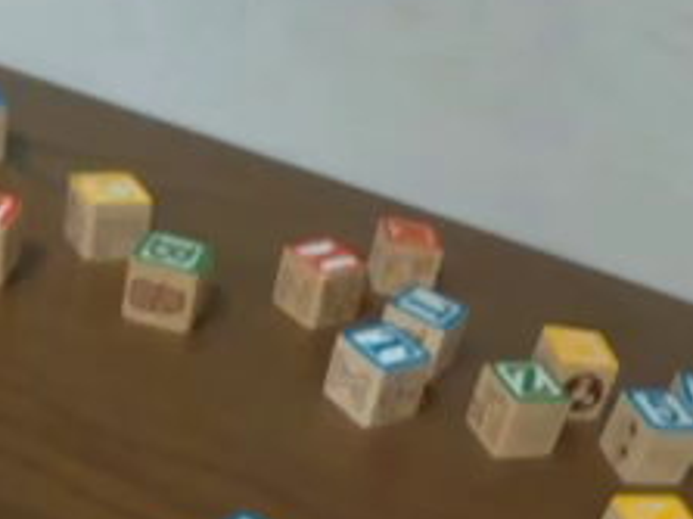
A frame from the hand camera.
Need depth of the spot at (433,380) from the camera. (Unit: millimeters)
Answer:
approx. 457 millimetres
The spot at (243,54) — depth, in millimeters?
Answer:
approx. 629 millimetres
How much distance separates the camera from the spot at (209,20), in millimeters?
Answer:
approx. 628 millimetres
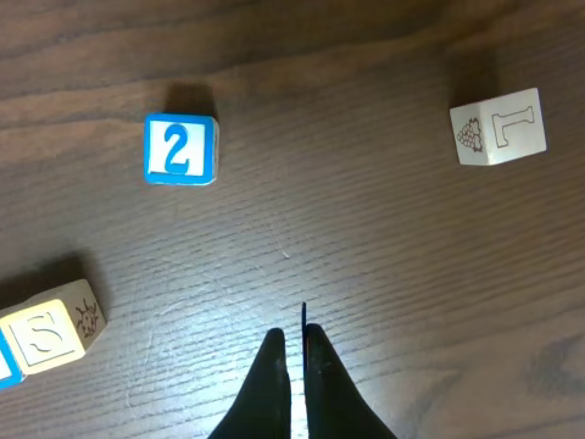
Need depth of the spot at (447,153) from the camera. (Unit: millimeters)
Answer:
approx. 215 millimetres
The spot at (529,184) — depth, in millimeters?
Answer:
approx. 223 millimetres
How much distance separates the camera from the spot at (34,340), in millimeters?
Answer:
approx. 176 millimetres
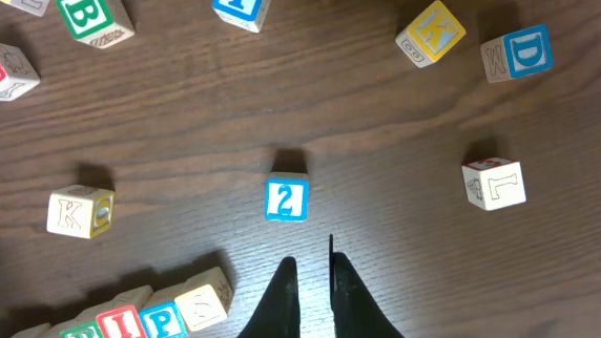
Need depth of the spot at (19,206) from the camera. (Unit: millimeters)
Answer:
approx. 272 millimetres
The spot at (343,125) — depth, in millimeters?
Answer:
approx. 262 millimetres
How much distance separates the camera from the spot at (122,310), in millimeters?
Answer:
approx. 253 millimetres
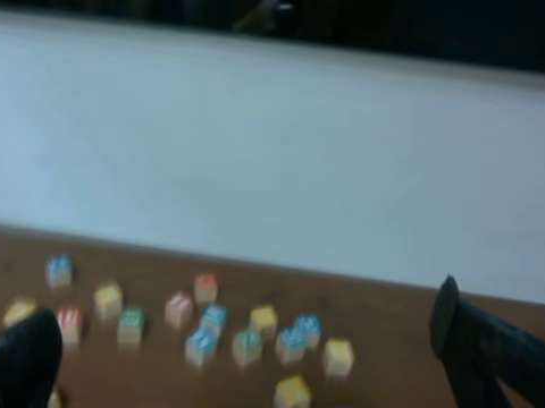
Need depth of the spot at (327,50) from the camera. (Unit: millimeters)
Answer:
approx. 546 millimetres
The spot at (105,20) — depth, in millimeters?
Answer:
approx. 529 millimetres
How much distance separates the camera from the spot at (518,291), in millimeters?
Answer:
approx. 713 millimetres
